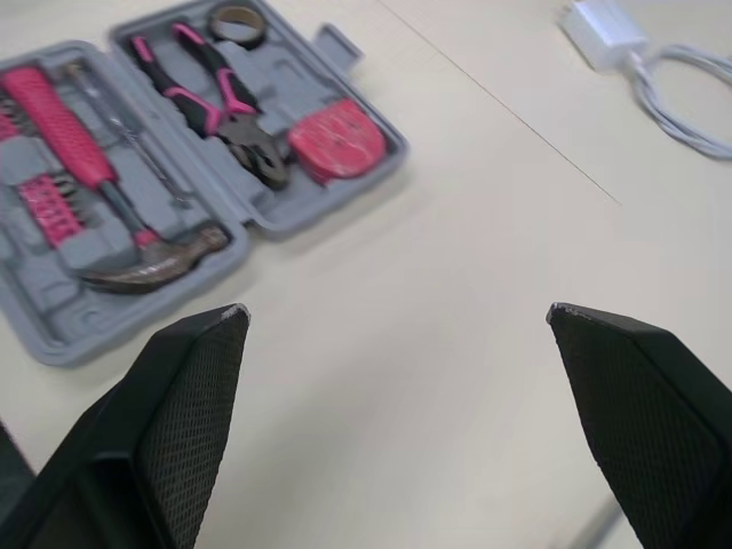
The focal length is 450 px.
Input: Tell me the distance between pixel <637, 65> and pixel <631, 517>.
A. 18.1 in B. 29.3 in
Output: A
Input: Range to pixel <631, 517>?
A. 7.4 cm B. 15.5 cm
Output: A
